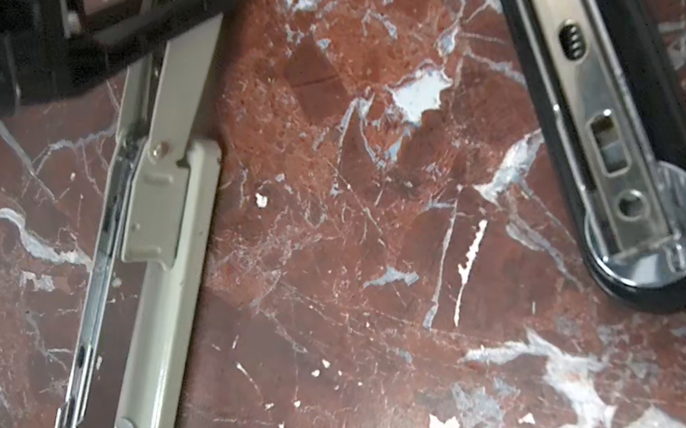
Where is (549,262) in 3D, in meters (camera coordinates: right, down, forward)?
(0.059, 0.013, 0.147)

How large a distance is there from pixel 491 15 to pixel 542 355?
96 mm

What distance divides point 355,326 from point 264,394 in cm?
5.2

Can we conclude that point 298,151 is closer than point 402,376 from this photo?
No

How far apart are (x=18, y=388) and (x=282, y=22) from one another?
25.6 centimetres

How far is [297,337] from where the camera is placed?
20.8 cm

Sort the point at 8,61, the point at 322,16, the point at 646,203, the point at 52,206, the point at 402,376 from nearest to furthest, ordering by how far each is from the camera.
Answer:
the point at 646,203 < the point at 8,61 < the point at 402,376 < the point at 322,16 < the point at 52,206

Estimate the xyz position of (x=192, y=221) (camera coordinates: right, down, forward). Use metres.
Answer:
(-0.058, 0.003, 0.233)

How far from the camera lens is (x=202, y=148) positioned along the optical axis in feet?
0.752

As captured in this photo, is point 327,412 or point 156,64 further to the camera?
point 156,64

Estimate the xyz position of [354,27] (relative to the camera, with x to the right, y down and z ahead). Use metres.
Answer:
(0.005, -0.061, 0.194)

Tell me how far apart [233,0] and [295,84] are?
39 millimetres

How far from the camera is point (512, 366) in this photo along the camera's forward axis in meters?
0.153

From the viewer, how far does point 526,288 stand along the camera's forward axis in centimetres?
15.1

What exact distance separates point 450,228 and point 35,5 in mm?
120

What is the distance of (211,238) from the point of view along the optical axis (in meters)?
0.240

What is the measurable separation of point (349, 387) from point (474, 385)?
49 mm

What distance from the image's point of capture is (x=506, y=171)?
156 millimetres

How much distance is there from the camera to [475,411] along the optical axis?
0.526ft

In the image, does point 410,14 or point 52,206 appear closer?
point 410,14

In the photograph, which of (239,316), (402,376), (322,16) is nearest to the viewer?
(402,376)

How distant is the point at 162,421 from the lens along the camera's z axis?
0.247m

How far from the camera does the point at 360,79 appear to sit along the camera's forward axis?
19.2cm
